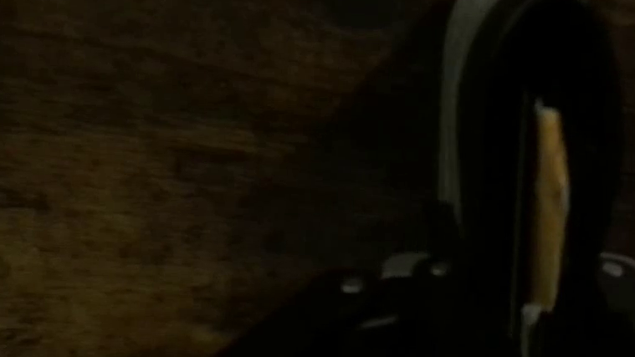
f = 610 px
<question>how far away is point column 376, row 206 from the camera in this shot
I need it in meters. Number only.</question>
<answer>0.203</answer>
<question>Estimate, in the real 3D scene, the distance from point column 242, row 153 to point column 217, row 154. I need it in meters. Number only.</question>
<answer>0.008</answer>
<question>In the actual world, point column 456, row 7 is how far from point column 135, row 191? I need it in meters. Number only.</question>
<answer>0.113</answer>
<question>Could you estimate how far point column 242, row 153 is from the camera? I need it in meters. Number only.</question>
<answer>0.197</answer>
